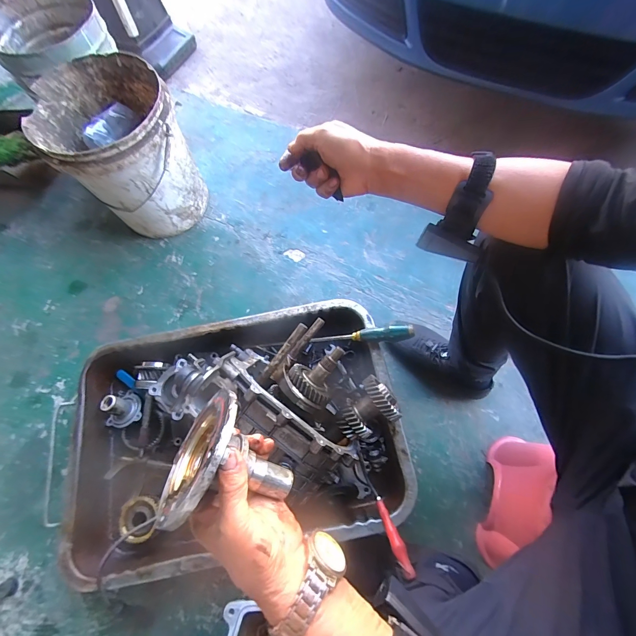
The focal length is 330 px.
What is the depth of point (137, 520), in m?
0.621
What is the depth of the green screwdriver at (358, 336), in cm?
67.8
